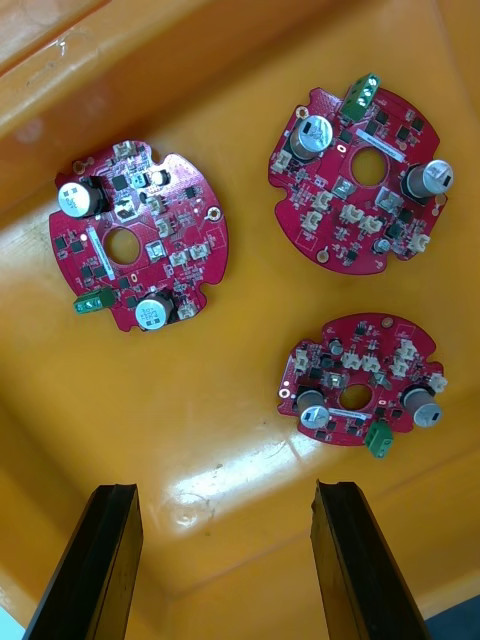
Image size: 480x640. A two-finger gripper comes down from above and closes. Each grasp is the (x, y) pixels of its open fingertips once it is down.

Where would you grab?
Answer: [[281, 255], [394, 108]]

